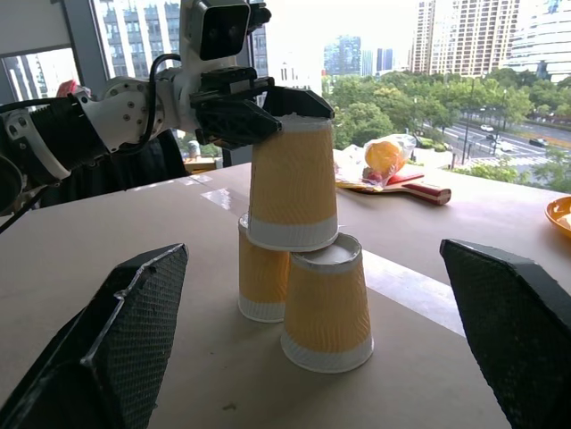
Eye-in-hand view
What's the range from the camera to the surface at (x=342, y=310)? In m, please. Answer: About 0.250 meters
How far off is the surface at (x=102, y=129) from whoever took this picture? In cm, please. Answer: About 31.2 centimeters
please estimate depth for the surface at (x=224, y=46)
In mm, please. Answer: About 268 millimeters
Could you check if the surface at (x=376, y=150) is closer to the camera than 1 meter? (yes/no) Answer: Yes
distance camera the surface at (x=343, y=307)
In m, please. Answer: About 0.250 meters
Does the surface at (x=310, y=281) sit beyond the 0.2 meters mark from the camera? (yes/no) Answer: Yes
